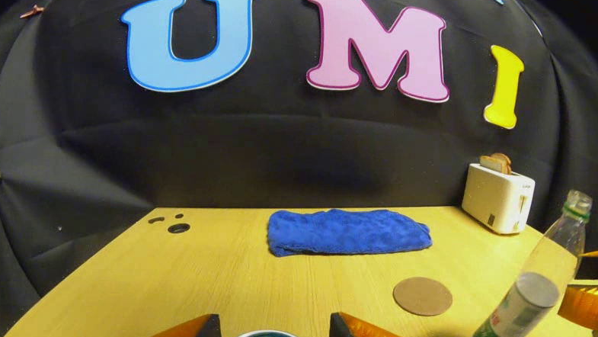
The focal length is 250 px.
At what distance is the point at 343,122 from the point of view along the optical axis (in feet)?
1.737

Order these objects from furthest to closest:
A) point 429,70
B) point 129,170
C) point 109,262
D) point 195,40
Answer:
point 129,170
point 429,70
point 195,40
point 109,262

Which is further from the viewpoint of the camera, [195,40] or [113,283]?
[195,40]

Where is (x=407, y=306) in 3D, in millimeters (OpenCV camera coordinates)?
(157, 201, 260)

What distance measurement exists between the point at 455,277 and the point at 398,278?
0.113 metres

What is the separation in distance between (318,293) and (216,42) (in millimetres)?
559

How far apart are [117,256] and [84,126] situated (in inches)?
15.90

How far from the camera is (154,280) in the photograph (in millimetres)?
303

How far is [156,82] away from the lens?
1.445 ft

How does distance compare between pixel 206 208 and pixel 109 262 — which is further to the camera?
pixel 206 208

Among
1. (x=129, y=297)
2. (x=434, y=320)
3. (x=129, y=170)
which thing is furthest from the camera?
(x=129, y=170)

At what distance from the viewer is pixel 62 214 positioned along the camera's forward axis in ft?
1.432

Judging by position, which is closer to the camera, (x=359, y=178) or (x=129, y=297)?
(x=129, y=297)

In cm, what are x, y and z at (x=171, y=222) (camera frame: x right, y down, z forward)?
(-32.2, 14.6, 54.2)

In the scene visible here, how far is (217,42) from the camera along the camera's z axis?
0.434 m

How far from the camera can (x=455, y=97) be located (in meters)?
0.505

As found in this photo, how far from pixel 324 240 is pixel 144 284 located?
1.075 feet

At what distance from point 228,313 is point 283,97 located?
459 mm

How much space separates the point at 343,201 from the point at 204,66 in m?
0.487

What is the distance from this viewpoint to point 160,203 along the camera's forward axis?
58.5 centimetres

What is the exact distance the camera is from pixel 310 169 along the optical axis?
0.571 metres

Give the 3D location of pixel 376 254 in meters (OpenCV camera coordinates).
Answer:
(0.147, 0.171, 0.406)

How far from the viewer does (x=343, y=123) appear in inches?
20.88
